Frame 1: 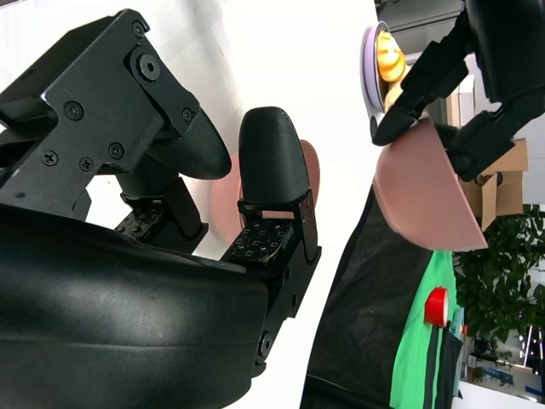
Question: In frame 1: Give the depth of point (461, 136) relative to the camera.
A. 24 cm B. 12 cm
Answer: A.

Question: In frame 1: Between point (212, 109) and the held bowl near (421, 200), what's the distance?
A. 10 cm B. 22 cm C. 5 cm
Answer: B.

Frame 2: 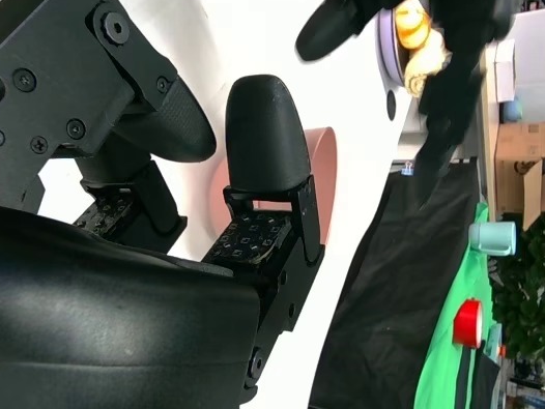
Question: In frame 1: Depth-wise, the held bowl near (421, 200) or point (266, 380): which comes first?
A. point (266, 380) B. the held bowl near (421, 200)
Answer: B.

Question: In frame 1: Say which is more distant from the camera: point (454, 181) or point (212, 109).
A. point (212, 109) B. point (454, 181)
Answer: A.

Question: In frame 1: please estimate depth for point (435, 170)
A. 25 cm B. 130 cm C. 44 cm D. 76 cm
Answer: A.

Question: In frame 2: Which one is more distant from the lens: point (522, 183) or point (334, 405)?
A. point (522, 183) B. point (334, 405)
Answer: A.

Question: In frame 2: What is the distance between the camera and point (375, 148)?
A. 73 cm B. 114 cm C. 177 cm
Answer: A.

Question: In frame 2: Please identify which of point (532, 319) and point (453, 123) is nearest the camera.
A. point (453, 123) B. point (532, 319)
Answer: A.

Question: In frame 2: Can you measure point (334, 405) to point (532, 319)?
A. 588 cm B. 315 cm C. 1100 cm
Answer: B.

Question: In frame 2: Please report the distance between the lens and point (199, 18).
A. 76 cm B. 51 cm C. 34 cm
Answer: C.

